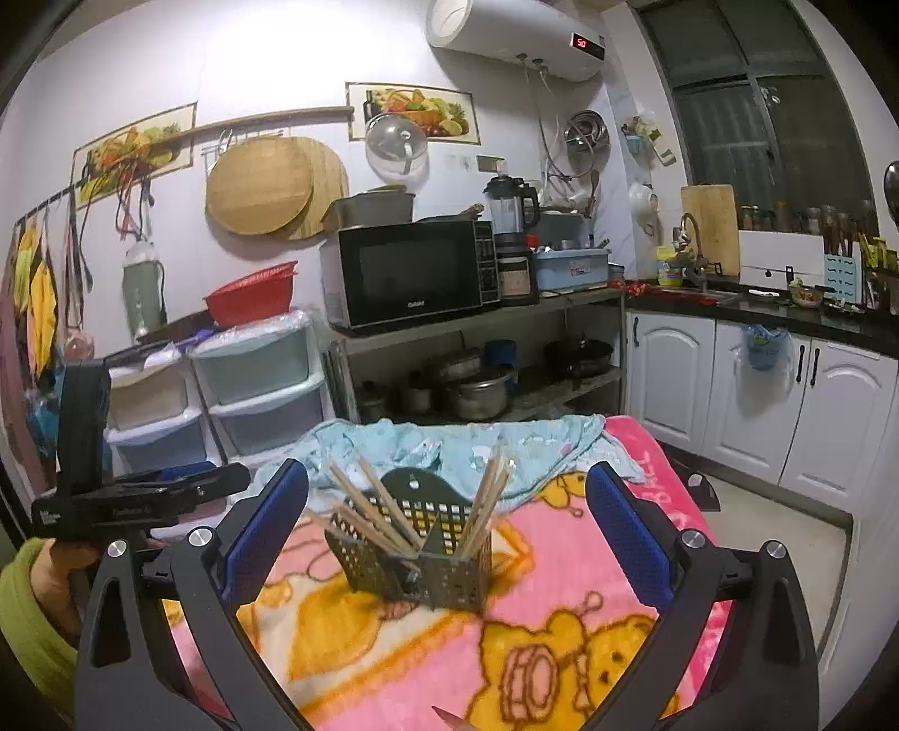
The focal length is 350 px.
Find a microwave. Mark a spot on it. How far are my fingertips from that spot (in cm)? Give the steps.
Where the fingertips would meet: at (449, 464), depth ≈ 12.9 cm
Microwave: at (404, 275), depth ≈ 88.1 cm
Ahead = object depth − fingertip depth = 88.1 − 12.9 = 75.2 cm
Right of the fingertips ≈ -11.2 cm
Down from the fingertips ≈ -28.4 cm
Straight-line distance = √(ahead² + right² + down²) = √(75.2² + (-11.2)² + (-28.4)²) = 81.2 cm
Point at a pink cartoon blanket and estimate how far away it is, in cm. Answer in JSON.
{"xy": [563, 625], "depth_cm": 28.4}
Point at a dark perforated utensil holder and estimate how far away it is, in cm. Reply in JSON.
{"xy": [435, 580], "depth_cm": 31.5}
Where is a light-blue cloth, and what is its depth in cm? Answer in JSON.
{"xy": [541, 447], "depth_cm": 61.0}
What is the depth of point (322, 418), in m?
0.926
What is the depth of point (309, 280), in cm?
110.1
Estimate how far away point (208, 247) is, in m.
0.905
